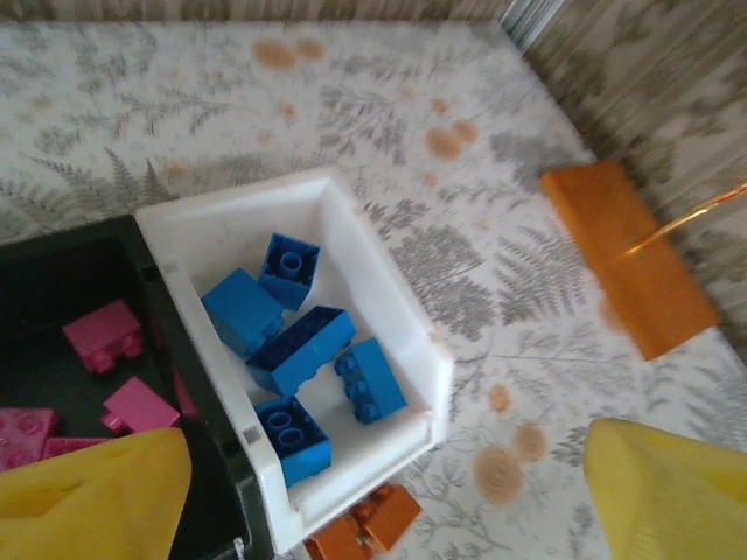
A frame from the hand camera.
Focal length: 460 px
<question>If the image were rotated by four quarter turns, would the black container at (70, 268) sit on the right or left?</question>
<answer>Left</answer>
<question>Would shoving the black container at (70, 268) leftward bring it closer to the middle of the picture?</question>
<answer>No</answer>
